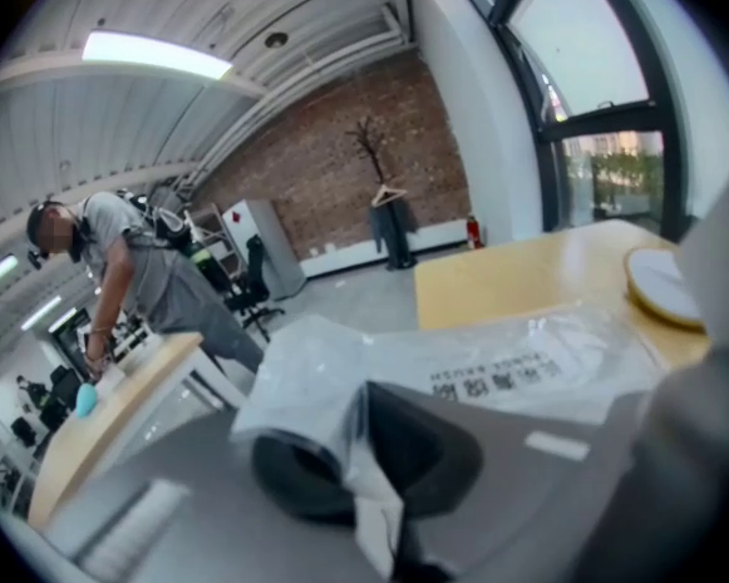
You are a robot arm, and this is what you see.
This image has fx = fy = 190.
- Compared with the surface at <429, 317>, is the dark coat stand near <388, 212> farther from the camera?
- Yes
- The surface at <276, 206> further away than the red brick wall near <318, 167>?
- Yes
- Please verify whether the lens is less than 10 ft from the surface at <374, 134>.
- Yes
